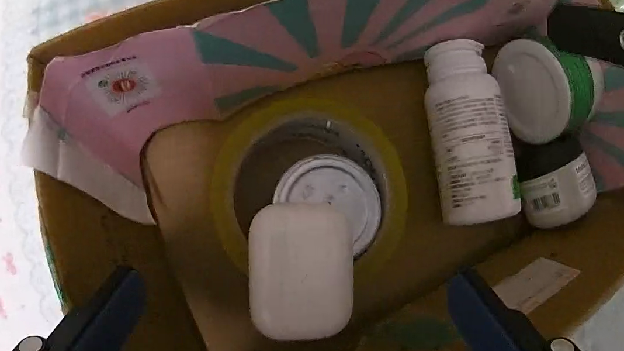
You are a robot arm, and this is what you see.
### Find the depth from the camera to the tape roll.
Around 16.2 centimetres.

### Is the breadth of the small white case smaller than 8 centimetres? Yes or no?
yes

